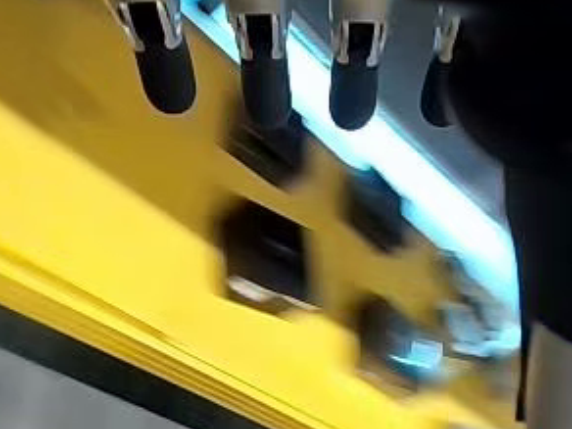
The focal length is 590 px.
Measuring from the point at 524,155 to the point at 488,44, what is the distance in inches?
0.44

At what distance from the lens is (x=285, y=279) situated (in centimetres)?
59.6

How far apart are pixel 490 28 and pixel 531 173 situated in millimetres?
14

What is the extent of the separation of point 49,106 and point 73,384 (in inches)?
11.25

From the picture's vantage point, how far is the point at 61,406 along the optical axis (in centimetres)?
60.4

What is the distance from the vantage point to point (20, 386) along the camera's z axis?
0.590 metres

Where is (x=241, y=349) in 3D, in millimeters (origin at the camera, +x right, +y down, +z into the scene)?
(-40, 124, 538)

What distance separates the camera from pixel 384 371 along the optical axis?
0.661m

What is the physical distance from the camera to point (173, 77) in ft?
0.589

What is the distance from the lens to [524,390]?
8.2 cm

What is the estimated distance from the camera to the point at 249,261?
0.585 m

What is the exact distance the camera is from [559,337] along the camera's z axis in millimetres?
65

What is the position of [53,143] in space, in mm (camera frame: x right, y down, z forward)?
(-185, -55, 504)

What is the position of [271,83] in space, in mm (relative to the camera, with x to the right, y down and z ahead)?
(-4, -38, 178)

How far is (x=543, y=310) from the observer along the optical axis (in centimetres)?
6.7
